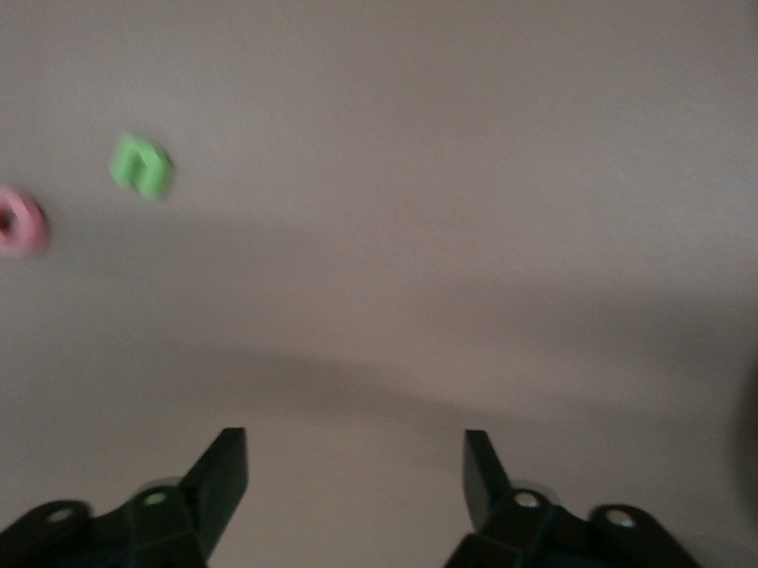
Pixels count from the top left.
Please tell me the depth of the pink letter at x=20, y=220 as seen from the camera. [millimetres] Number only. 242
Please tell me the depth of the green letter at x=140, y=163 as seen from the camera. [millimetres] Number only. 238
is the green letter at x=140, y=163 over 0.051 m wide no
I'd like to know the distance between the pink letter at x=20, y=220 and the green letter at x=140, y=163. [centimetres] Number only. 7.2
